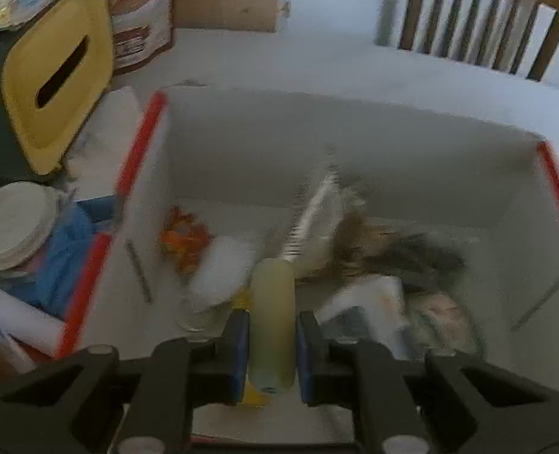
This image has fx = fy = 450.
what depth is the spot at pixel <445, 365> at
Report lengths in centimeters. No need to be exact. 9 cm
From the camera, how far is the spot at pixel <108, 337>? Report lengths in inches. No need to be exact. 9 in
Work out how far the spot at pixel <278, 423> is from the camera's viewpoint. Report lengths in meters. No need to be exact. 0.26 m
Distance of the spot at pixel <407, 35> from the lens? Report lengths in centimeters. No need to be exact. 101 cm
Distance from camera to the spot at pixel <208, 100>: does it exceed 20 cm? yes
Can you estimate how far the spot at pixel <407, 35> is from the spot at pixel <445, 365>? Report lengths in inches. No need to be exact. 43 in
